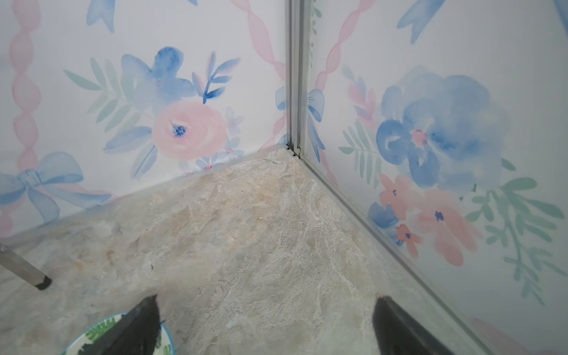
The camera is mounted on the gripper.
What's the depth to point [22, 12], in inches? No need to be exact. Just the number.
10
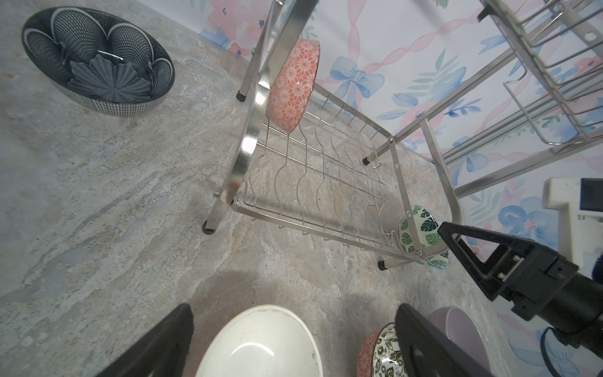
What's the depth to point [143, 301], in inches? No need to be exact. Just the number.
8
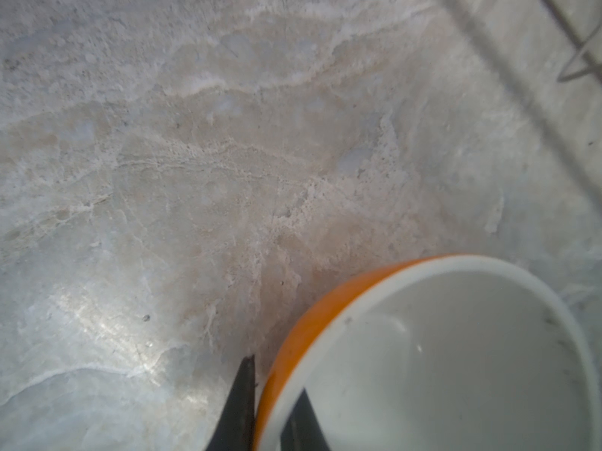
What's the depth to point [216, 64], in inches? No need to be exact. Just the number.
4
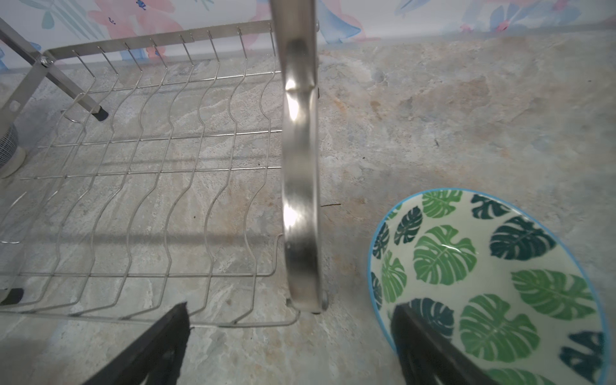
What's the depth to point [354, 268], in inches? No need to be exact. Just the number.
8
